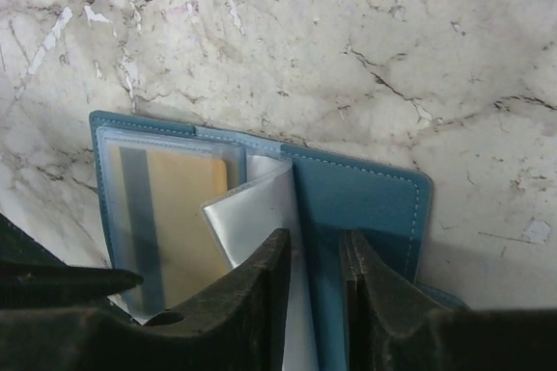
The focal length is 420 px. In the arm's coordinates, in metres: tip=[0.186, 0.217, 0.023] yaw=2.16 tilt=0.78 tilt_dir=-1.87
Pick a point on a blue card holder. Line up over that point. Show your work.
Blue card holder: pixel (367, 197)
Going straight down, the gripper lands at: (331, 227)
Gap right in the image ~ 0.014 m
Gap up in the image ~ 0.014 m
Image right, in the arm's axes = (cos(yaw), sin(yaw)) = (cos(2.16), sin(2.16)) = (-0.556, 0.831)
Image up, in the arm's axes = (-sin(yaw), cos(yaw)) = (-0.831, -0.556)
Move = gap right * image right + gap up * image up = 0.014 * (-0.556, 0.831) + 0.014 * (-0.831, -0.556) = (-0.019, 0.004) m
New position = tip + move = (0.186, 0.217) + (-0.019, 0.004) = (0.167, 0.221) m
Distance to move = sqrt((-0.019)**2 + 0.004**2) = 0.019 m
Lined up to begin with (within 0.02 m)? 0.019 < 0.02, so yes
